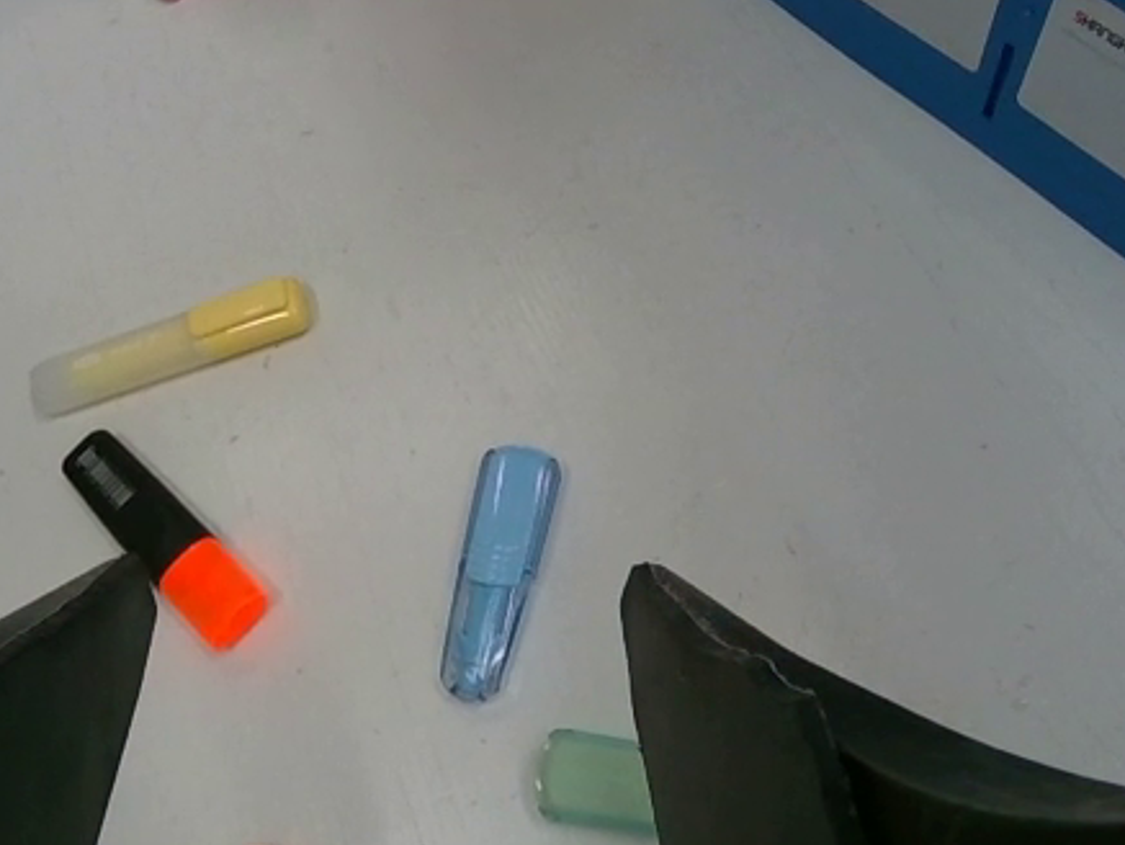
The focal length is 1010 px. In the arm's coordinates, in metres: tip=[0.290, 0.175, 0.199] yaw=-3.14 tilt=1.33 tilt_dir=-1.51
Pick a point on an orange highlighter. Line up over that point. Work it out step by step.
Orange highlighter: pixel (196, 570)
Spot straight below the gripper: (537, 769)
Gap right in the image ~ -0.116 m
Gap up in the image ~ 0.069 m
Image right, in the arm's axes = (cos(yaw), sin(yaw)) = (cos(-3.14), sin(-3.14)) = (-1.000, -0.002)
Image up, in the arm's axes = (-sin(yaw), cos(yaw)) = (0.002, -1.000)
Move = gap right * image right + gap up * image up = -0.116 * (-1.000, -0.002) + 0.069 * (0.002, -1.000) = (0.116, -0.069) m
Goal = tip + move = (0.290, 0.175) + (0.116, -0.069) = (0.406, 0.106) m
Distance to move = sqrt(0.116**2 + (-0.069)**2) = 0.135 m
Lined up before the move (within 0.02 m)? 0.135 >= 0.02, so no
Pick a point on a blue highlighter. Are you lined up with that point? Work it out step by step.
Blue highlighter: pixel (516, 493)
Spot straight below the gripper: (537, 769)
Gap right in the image ~ -0.004 m
Gap up in the image ~ 0.089 m
Image right, in the arm's axes = (cos(yaw), sin(yaw)) = (cos(-3.14), sin(-3.14)) = (-1.000, -0.002)
Image up, in the arm's axes = (-sin(yaw), cos(yaw)) = (0.002, -1.000)
Move = gap right * image right + gap up * image up = -0.004 * (-1.000, -0.002) + 0.089 * (0.002, -1.000) = (0.004, -0.089) m
Goal = tip + move = (0.290, 0.175) + (0.004, -0.089) = (0.294, 0.086) m
Distance to move = sqrt(0.004**2 + (-0.089)**2) = 0.089 m
Lined up (within 0.02 m)? 0.089 >= 0.02, so no
